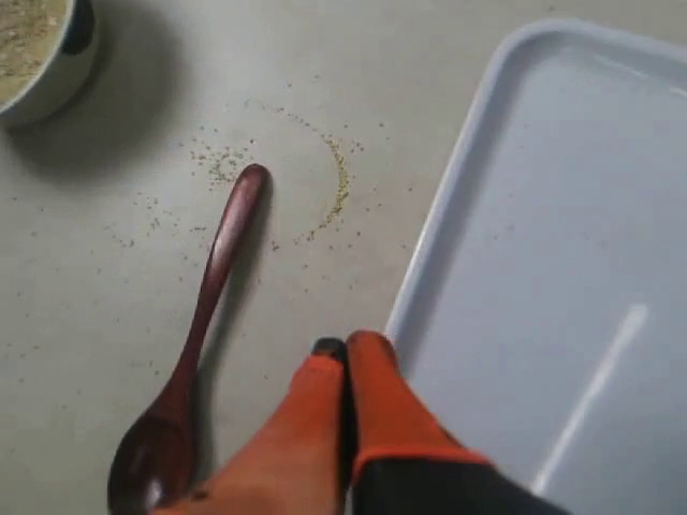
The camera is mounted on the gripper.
Say whether the surface at (686, 175) sits closer to the lens than the surface at (34, 35) does. Return a boolean. -> True
Guess how far the surface at (428, 435) is from the lens. Tell me briefly. -> 7.7 centimeters.
How far is the surface at (34, 35) to the surface at (428, 435)? Tell me briefly. -> It's about 31.8 centimeters.
From this vantage point, how far off is the surface at (586, 358)? Tell me briefly. -> Around 22.4 centimeters.
Check the photo: how much farther is the surface at (685, 382) than the surface at (335, 374)? Tell me briefly. -> Looks like 11.8 centimeters.
